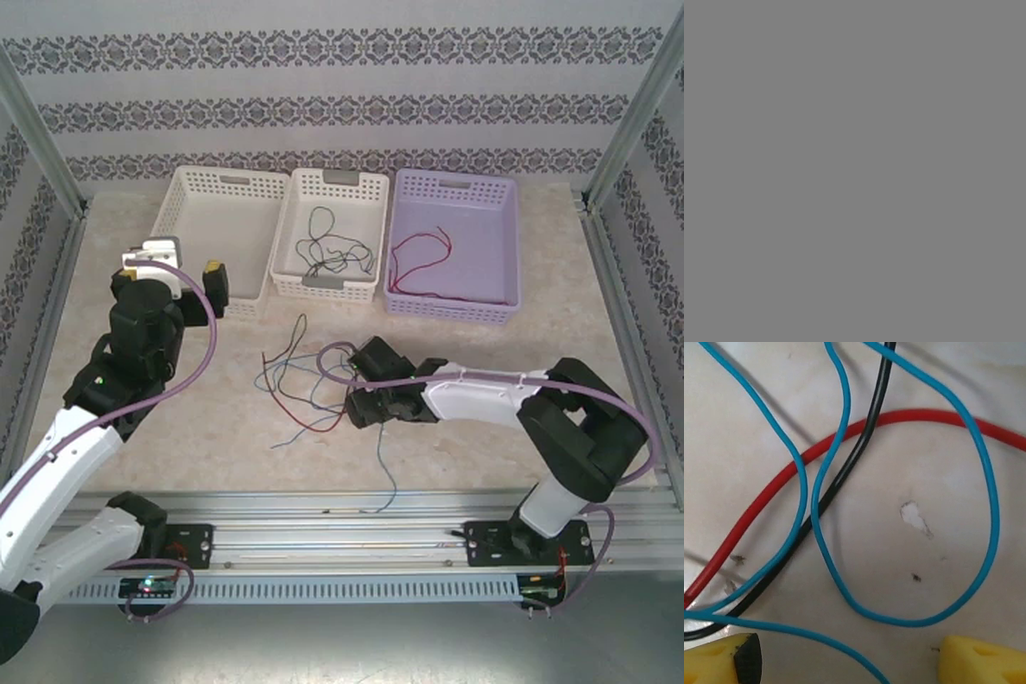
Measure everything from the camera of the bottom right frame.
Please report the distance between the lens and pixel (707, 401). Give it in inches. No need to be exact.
around 4 in
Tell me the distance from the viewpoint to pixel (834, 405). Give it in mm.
around 94 mm
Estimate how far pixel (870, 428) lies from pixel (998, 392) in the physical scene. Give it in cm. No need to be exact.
around 4 cm
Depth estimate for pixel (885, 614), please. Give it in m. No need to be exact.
around 0.09 m
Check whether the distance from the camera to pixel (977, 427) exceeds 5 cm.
yes
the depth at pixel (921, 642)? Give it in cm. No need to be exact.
around 9 cm
